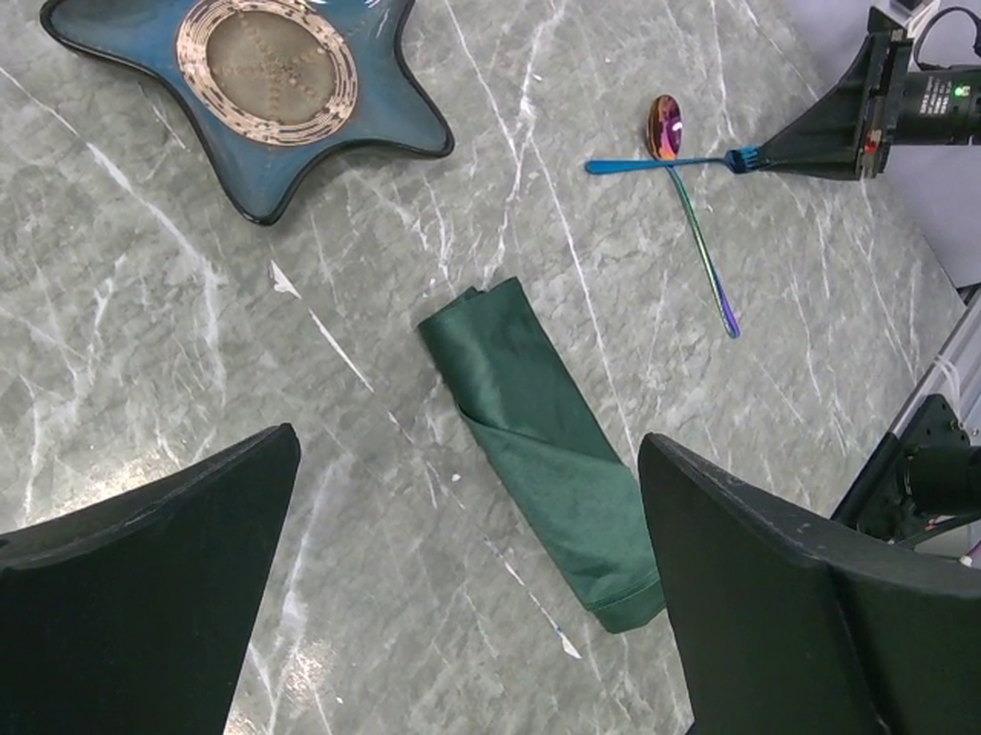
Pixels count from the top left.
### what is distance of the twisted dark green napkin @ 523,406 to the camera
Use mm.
390 millimeters.

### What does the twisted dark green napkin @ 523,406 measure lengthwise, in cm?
24.9 centimeters.

